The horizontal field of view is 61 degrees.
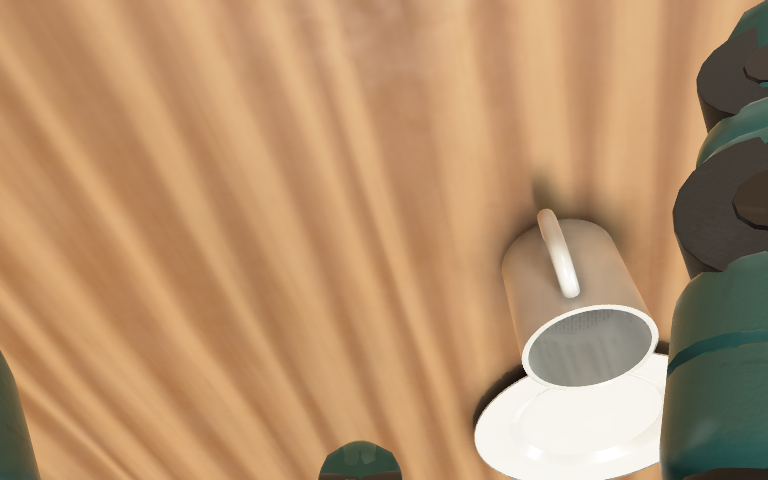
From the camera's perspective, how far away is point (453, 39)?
14.17 inches

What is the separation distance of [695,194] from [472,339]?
466mm

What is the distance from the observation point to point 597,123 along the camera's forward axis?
0.40 metres

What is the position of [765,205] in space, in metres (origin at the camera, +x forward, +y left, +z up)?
(0.073, -0.043, 0.004)

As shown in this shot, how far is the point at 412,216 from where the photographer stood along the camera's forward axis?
0.44 meters

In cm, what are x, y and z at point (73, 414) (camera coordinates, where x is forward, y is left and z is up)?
(57.8, 27.6, -15.5)

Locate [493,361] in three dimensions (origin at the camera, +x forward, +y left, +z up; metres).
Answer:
(0.556, -0.094, -0.104)

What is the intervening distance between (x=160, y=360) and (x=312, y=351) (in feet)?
0.41

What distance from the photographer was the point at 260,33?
1.156ft

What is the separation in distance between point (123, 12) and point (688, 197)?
0.33m

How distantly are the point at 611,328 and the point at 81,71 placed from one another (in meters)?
0.38

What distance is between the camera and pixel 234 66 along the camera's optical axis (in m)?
0.36

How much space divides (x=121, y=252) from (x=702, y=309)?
0.44 metres

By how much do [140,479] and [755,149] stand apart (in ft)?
2.28

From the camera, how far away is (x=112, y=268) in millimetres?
462

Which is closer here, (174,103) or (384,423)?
(174,103)

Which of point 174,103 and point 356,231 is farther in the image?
point 356,231

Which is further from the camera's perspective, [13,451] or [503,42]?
[503,42]

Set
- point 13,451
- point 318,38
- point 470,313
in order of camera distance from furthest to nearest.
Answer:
point 470,313 > point 318,38 > point 13,451

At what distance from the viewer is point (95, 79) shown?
365 millimetres

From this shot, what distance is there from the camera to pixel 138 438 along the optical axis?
1.996 feet

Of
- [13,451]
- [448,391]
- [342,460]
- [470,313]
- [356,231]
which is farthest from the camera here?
[448,391]

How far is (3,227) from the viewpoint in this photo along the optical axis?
0.43 metres
